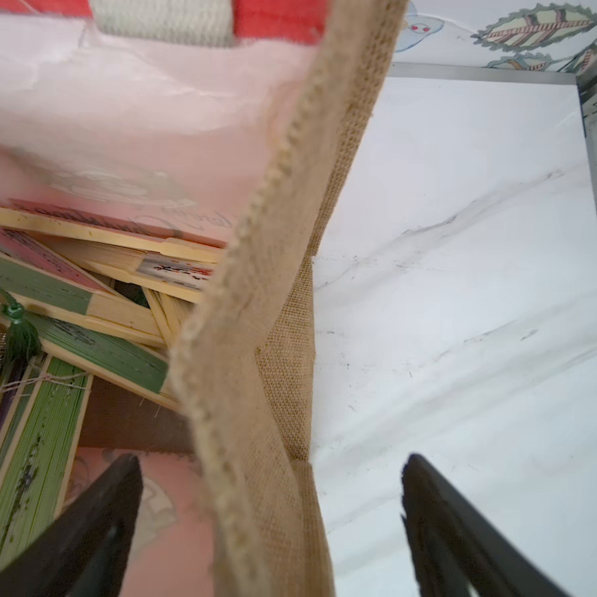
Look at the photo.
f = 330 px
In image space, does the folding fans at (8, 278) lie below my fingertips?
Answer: No.
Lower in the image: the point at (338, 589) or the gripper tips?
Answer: In the image, the point at (338, 589) appears lower than the gripper tips.
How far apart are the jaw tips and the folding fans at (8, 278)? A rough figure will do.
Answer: Distance is 17 centimeters.
